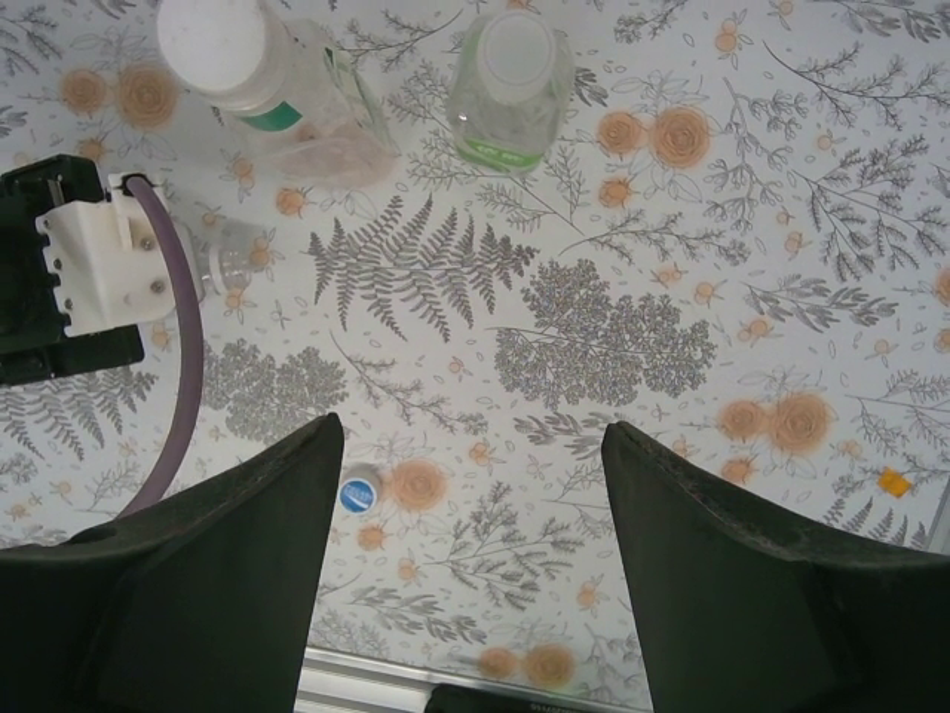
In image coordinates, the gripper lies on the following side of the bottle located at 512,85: left.
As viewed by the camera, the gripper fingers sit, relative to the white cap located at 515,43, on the left.
